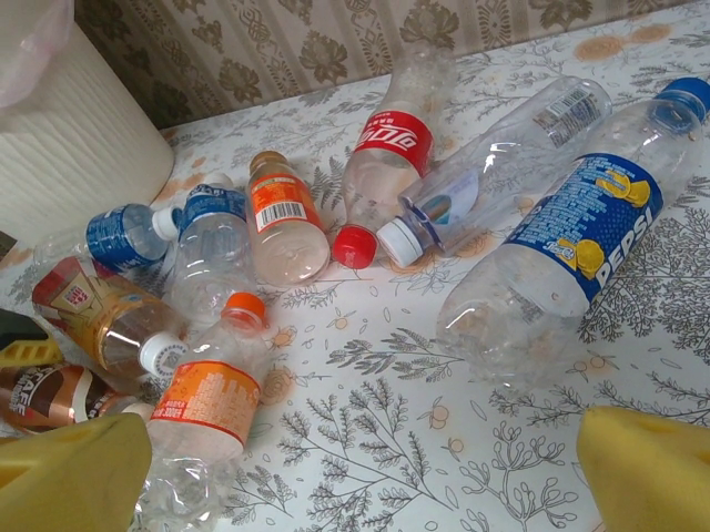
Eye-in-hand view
Query: What translation, in cm, carries the fingertip point onto the blue Pepsi label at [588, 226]? Express it along the camera axes: x right, y down, z forward.
Result: (11.7, -5.6, 12.7)
